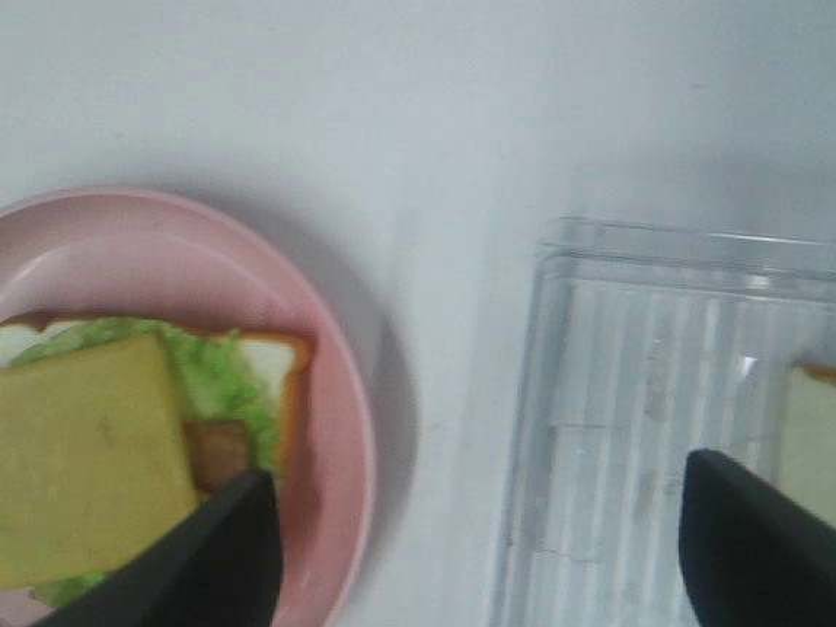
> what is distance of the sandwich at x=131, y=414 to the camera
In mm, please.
About 264 mm from the camera.
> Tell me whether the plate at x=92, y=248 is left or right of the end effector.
Looks like left.
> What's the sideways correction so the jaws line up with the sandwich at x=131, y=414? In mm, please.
Should be 118 mm left.
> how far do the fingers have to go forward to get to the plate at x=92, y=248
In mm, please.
182 mm from the fingertips.
